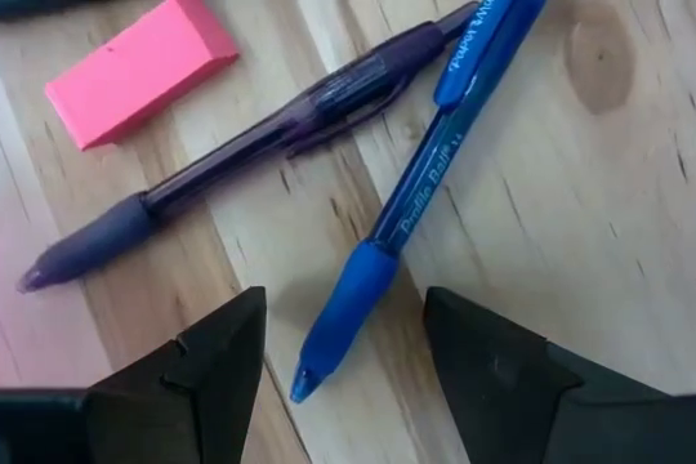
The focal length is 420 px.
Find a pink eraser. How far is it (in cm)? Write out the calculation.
Pixel: (139, 70)
Edges: (115, 37), (165, 107)
Span in the image = sqrt((165 - 115)**2 + (107 - 37)**2) = 86 px
Actual span ~ 2.2 cm
Distance from the camera = focal length * actual span / span in the image = 420 * 2.2 / 86 = 10.7 cm
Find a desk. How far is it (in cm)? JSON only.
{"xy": [623, 193], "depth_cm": 10.5}
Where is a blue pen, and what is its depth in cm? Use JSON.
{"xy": [416, 208], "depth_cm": 10.0}
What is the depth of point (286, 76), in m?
0.113
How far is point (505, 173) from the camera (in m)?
0.108
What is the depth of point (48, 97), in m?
0.120
